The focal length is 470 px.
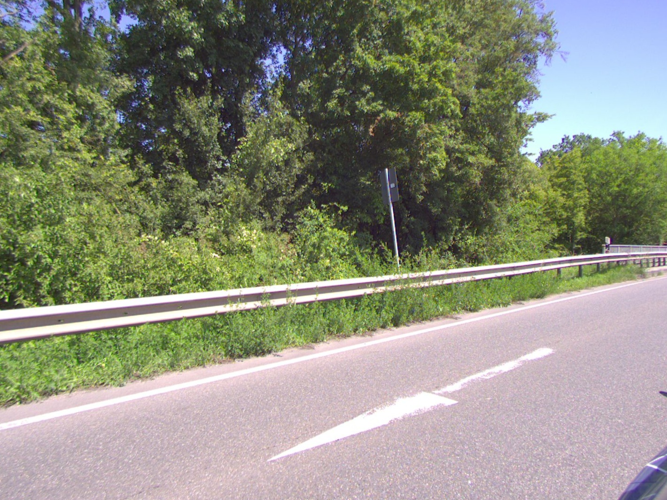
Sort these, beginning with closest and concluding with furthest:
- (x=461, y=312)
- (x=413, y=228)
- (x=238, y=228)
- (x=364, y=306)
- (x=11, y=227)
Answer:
(x=11, y=227) → (x=364, y=306) → (x=461, y=312) → (x=238, y=228) → (x=413, y=228)

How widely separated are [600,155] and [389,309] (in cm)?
6027

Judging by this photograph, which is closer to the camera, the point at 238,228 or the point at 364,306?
the point at 364,306

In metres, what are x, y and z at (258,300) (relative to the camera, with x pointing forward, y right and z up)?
(6.32, -1.03, -0.66)

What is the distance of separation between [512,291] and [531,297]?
930 mm

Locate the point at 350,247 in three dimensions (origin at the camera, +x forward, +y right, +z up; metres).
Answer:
(12.07, 0.42, 0.07)

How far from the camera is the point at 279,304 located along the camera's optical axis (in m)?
6.49

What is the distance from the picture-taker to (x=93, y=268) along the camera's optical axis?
6.66 meters

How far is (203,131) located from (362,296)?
564 cm

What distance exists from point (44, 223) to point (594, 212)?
247ft

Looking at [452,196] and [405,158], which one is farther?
[452,196]

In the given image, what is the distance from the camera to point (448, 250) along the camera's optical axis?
1923 centimetres

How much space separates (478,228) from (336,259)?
26.6 ft

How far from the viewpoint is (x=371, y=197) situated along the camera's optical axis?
13.3 metres

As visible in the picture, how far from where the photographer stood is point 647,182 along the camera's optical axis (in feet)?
182

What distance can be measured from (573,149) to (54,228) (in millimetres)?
75311

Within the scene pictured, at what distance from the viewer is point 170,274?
7.81 meters

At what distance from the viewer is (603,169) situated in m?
59.2

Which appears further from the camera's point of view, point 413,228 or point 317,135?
point 413,228

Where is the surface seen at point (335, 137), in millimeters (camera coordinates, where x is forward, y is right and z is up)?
(12906, 44, 3002)

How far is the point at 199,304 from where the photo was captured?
566 cm

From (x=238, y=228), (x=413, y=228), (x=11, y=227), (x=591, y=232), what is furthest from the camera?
(x=591, y=232)

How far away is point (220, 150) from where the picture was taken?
38.3 feet
